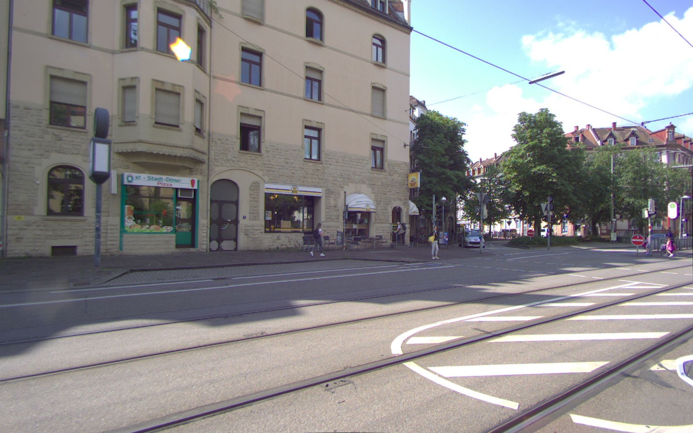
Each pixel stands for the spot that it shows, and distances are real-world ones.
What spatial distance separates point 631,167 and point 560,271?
46359 millimetres

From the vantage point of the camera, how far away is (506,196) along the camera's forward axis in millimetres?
36987

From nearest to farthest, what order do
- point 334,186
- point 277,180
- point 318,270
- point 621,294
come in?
1. point 621,294
2. point 318,270
3. point 277,180
4. point 334,186

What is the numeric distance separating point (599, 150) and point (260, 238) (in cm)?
4890

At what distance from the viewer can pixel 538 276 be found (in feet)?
34.7

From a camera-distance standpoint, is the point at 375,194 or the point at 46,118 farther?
the point at 375,194

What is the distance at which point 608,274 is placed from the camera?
36.4 feet

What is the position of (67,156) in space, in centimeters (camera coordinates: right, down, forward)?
(-1153, -248, 1456)

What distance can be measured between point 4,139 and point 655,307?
66.9 feet

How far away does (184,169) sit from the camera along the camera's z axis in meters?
17.0

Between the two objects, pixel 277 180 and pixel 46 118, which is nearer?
pixel 46 118

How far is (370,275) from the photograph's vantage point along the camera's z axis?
1109cm

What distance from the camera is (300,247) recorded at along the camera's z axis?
20330 mm

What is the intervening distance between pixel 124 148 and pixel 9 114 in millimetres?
3847

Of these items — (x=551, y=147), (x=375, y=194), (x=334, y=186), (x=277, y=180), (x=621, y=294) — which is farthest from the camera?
(x=551, y=147)

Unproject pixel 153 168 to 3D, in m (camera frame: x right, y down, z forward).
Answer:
(-8.91, -2.23, 16.23)

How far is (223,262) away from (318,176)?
907cm

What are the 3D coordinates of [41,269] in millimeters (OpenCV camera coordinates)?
(-9635, 1500, 11119)

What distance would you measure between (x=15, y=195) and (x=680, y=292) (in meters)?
21.3

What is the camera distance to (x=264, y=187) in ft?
63.4

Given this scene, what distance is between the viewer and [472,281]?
31.4 ft

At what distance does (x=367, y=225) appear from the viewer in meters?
23.7

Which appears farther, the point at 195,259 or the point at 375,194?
the point at 375,194
